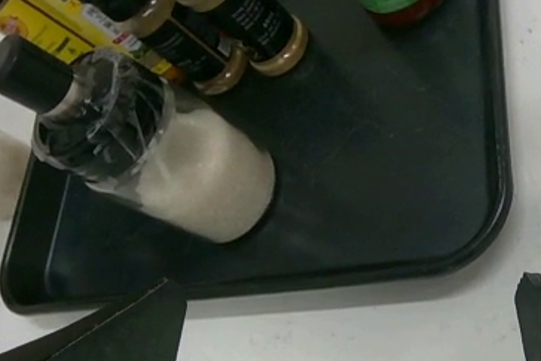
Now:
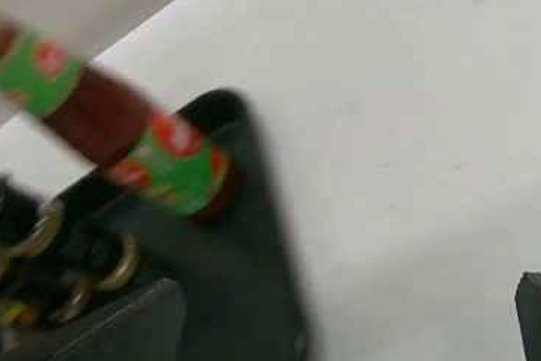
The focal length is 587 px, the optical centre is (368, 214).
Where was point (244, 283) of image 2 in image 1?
[428, 113]
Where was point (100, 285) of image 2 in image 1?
[256, 67]
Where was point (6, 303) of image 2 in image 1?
[155, 58]
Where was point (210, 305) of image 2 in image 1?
[380, 126]
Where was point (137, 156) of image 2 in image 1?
out of view
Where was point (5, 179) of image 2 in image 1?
out of view
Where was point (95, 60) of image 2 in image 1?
out of view
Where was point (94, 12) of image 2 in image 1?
out of view
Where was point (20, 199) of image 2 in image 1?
out of view
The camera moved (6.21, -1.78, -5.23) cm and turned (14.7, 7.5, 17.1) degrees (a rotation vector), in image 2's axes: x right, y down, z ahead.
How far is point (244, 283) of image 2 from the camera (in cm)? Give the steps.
In image 1: (428, 113)
Lens distortion: small
Corrected for the turn = (428, 113) rotated by (-14.7, -7.5, -17.1) degrees = (342, 261)
Shift in x = 342 - 244 = 98 px
Pixels from centre = 342 - 368 = -26 px
Depth = (focal length × move right - pixels from centre × move ahead) / shift = (587 × 6.21 - (-26) × (-5.23)) / 98 = (3645.27 - 135.98) / 98 = 3509.29 / 98 = 35.8 cm
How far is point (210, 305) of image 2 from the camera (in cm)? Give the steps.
In image 1: (380, 126)
Lens distortion: small
Corrected for the turn = (380, 126) rotated by (-14.7, -7.5, -17.1) degrees = (300, 287)
Shift in x = 300 - 210 = 90 px
Pixels from centre = 300 - 368 = -68 px
Depth = (focal length × move right - pixels from centre × move ahead) / shift = (587 × 6.21 - (-68) × (-5.23)) / 90 = (3645.27 - 355.64) / 90 = 3289.63 / 90 = 36.6 cm
